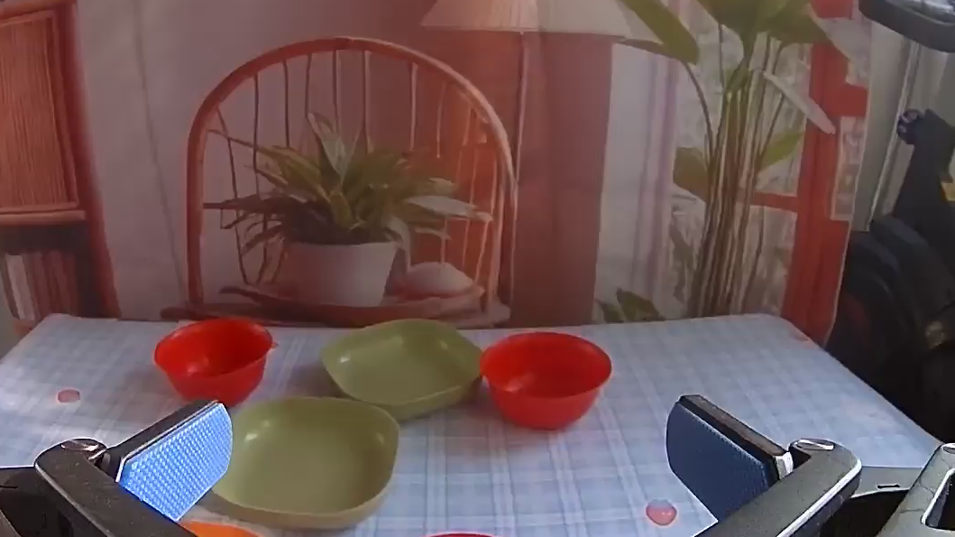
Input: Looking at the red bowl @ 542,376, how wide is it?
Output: 11.1 cm.
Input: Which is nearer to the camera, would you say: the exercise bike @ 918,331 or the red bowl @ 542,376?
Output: The red bowl.
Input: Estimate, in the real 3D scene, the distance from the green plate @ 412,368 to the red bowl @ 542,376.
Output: 13.4 cm.
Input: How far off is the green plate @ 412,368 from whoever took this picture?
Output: 68.2 cm.
